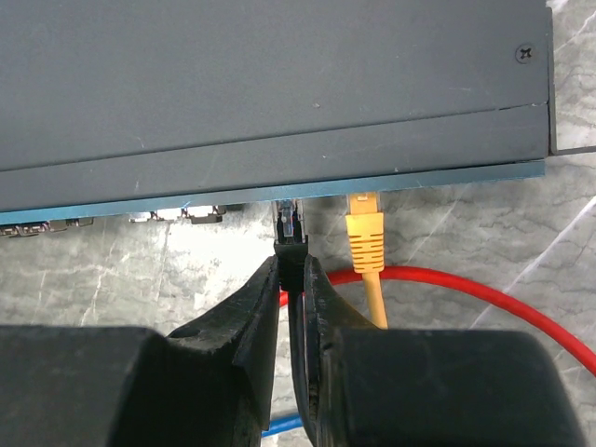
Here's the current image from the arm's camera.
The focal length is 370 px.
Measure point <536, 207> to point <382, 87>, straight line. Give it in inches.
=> The distance is about 3.4in.
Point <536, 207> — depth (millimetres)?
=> Close to 147mm.
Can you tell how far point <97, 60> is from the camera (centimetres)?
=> It's about 12.7cm away.
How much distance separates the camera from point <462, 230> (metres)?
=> It's about 0.153m away.
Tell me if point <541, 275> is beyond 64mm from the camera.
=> yes
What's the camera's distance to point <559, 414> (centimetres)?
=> Approximately 2.9cm.
